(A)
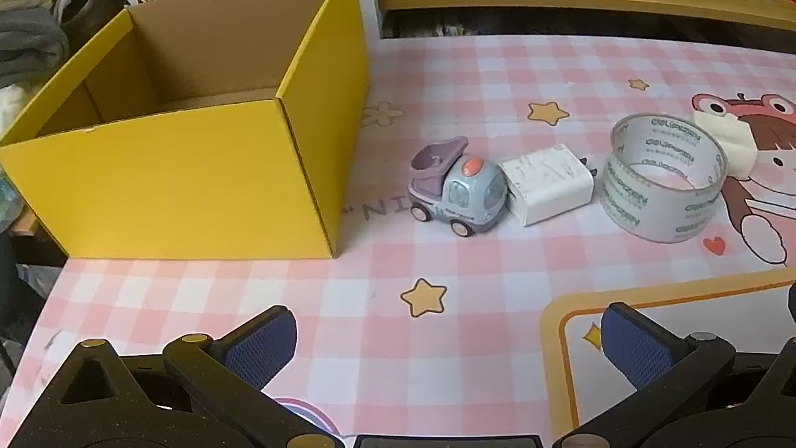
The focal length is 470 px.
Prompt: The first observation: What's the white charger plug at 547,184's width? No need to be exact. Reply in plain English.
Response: My estimate is 5cm.

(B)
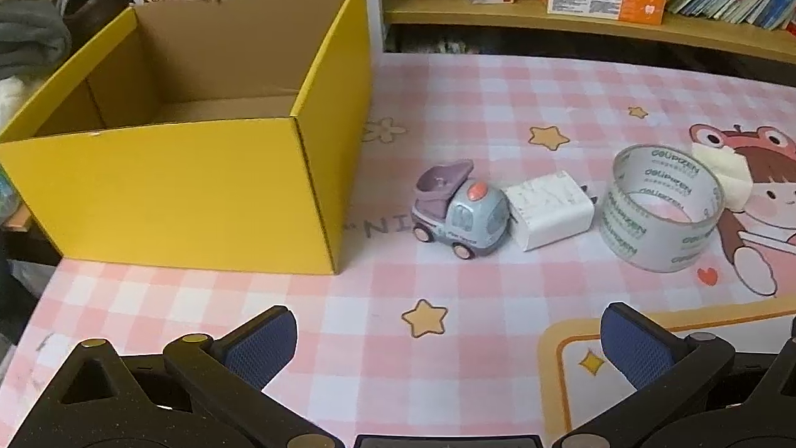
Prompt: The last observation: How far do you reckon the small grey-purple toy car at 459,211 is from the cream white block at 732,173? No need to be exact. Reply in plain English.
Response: Around 22cm.

